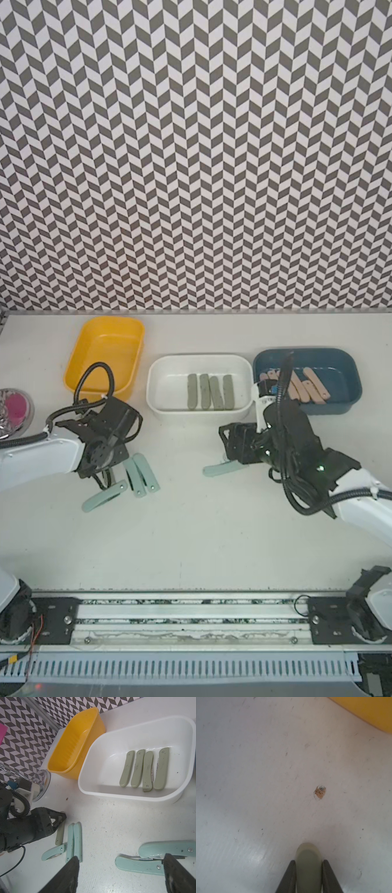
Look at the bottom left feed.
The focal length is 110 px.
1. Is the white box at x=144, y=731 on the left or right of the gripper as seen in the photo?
right
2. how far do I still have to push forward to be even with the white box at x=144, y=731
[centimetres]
22.7
